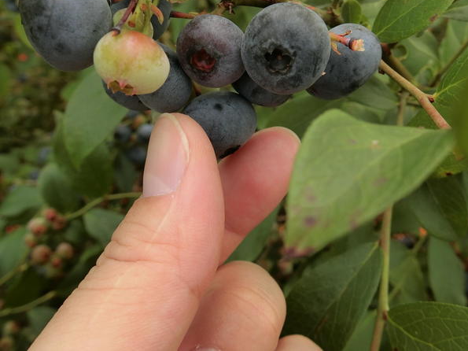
[request] What would you say the width of the unripe green blueberry seen at (130,62) is in centimeters? Number only.
[reply] 1.2
[request] What's the z-distance of the green leaf seen at (354,175) from the camera in centimeters? Number only.
[reply] 8.1
